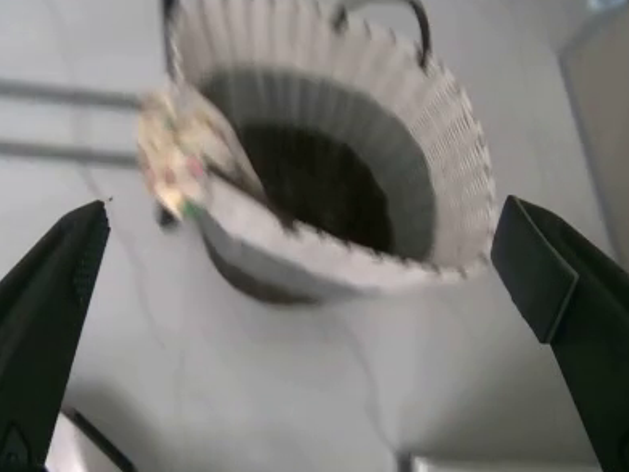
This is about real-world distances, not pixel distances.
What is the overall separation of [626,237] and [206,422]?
101.0 cm

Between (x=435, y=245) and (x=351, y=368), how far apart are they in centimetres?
35.7

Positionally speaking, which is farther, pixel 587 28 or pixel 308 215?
pixel 587 28

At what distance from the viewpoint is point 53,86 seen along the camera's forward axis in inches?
43.26

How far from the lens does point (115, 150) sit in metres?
1.078

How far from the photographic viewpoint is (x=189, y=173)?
1.951ft

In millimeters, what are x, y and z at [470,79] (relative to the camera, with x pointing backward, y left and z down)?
(-1364, -393, -397)

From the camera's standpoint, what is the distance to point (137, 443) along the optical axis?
2.970 ft

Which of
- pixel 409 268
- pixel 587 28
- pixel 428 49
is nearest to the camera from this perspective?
pixel 409 268

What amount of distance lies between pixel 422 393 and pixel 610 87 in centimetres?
85.8

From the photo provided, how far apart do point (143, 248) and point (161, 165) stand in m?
0.477

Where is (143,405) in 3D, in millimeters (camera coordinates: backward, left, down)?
(-928, 311, 308)

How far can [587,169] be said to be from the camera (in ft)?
4.442

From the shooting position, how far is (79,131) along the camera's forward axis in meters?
1.075

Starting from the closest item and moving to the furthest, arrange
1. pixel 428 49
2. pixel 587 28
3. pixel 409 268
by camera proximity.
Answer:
pixel 409 268, pixel 428 49, pixel 587 28

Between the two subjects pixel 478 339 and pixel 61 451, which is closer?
pixel 61 451

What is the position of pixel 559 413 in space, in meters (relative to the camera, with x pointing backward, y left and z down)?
(-1.095, -0.485, 0.354)

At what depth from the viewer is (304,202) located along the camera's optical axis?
1.030m

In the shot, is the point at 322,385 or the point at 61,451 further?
the point at 322,385

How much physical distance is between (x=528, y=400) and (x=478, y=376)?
0.361ft

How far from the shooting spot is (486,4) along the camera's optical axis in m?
1.464

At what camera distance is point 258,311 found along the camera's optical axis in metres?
1.031

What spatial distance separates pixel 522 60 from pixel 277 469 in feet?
3.870
